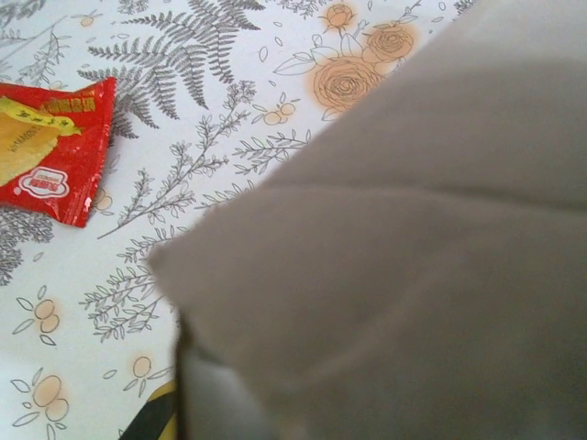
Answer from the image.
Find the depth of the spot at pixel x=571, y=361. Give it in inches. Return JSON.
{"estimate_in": 5.2}
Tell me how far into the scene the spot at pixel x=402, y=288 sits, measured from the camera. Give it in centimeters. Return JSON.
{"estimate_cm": 14.9}
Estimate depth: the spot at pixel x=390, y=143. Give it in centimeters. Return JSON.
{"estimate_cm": 18.0}
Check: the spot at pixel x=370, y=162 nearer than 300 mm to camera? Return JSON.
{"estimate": true}
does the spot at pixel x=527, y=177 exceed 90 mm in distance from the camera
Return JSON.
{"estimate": true}
